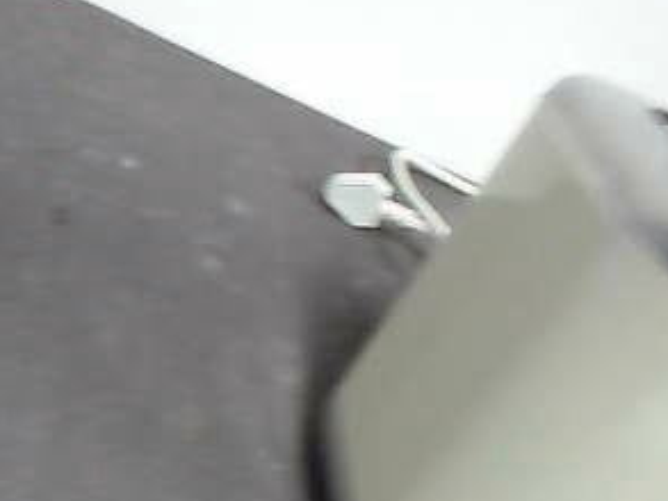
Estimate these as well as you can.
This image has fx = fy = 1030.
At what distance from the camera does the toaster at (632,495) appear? roughly 0.300m
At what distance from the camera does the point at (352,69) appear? roughly 0.780m
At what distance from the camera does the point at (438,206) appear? roughly 0.749m
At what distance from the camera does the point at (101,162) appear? roughly 0.556m
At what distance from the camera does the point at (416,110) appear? roughly 0.802m
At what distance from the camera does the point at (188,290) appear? roughly 0.495m
